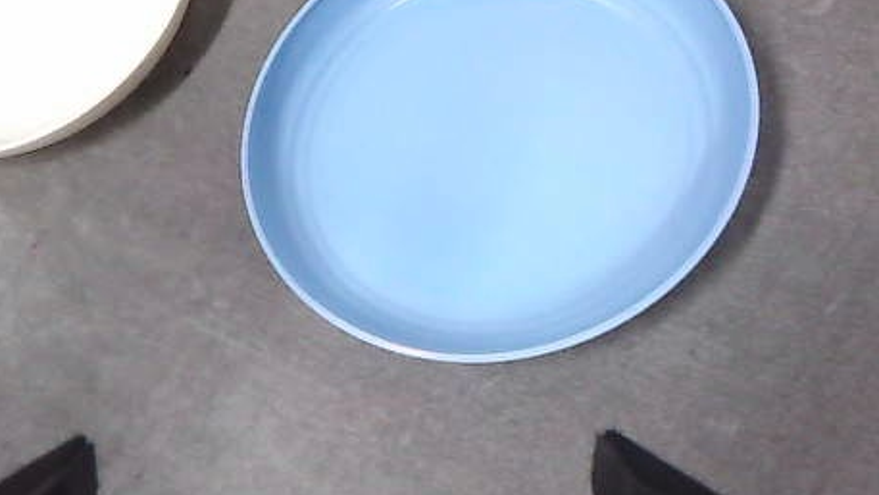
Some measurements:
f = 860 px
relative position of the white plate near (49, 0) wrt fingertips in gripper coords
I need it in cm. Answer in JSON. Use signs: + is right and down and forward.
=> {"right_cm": -15.3, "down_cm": -3.1, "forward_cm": 36.4}
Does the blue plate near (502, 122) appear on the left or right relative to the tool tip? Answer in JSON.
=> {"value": "right"}
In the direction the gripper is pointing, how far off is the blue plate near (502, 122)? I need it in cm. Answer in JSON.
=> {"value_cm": 25.2}
